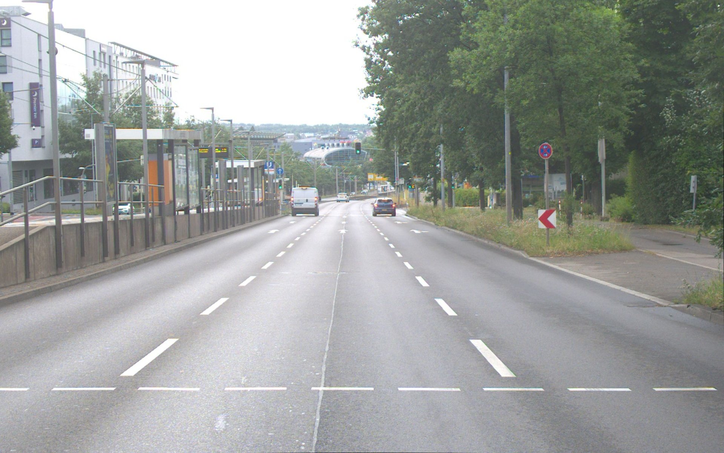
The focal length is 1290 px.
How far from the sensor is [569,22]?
3837 cm

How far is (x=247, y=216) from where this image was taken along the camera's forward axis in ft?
203

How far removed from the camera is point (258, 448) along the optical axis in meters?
8.09

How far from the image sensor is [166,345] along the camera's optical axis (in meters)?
13.7

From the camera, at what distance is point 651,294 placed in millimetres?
20846

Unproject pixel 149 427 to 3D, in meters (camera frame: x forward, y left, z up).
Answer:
(8.87, 1.44, -1.40)

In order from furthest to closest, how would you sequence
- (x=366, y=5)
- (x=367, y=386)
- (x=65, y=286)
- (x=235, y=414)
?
(x=366, y=5) → (x=65, y=286) → (x=367, y=386) → (x=235, y=414)

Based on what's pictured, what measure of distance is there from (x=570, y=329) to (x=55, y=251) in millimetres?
11443

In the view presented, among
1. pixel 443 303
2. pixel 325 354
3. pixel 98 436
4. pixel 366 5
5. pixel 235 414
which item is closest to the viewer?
pixel 98 436

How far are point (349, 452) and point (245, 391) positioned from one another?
8.34ft

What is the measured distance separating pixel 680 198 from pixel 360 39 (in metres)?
13.7

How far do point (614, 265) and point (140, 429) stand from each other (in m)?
21.7

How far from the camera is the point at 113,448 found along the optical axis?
8.03 metres

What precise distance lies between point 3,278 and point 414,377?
34.1 feet

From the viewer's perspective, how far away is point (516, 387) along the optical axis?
1090 centimetres

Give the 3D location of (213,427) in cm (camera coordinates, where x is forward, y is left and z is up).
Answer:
(878, 100, -138)

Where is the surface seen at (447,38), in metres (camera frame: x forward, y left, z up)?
(46.88, -3.19, 6.61)

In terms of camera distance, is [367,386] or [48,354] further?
[48,354]

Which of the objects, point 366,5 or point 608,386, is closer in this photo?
point 608,386

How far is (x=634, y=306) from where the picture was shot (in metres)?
19.1

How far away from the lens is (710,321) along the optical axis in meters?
16.6

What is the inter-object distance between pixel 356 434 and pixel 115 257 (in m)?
21.3

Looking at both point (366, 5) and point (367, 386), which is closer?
point (367, 386)
